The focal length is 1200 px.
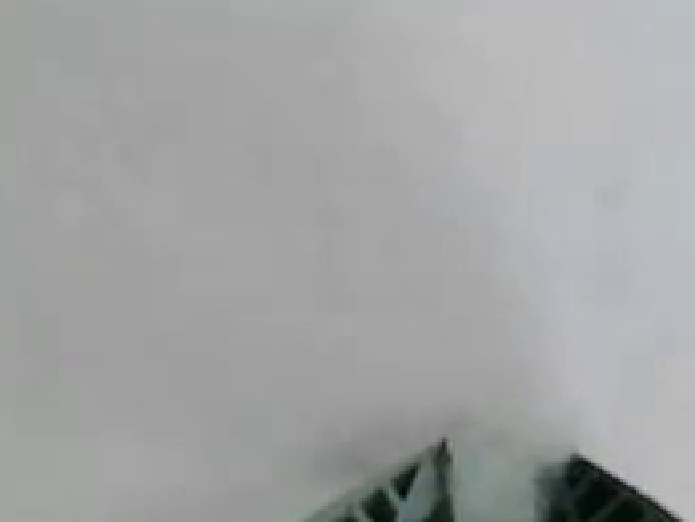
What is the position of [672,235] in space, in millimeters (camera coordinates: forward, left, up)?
(120, -33, 3)

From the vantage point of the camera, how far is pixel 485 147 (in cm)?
12.0

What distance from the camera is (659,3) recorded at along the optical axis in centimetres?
11.5

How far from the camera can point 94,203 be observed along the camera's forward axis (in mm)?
129

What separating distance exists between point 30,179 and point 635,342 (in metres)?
0.064

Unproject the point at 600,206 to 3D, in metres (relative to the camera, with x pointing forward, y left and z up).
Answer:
(0.120, -0.026, 0.006)

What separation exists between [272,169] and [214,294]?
0.59 inches

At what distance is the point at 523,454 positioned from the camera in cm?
12.7

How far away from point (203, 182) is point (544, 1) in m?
0.039

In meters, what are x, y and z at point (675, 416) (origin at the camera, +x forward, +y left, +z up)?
(0.124, -0.034, -0.017)

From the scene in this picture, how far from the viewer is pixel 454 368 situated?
12.6cm

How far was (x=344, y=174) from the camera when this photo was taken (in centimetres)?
12.4

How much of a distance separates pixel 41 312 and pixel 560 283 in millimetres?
55

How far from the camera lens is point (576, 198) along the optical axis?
4.73 inches

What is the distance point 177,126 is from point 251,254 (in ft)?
0.049

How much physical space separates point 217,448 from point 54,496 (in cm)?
1.9

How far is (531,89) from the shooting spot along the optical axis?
118 mm

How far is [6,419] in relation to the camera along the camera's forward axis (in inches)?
5.34
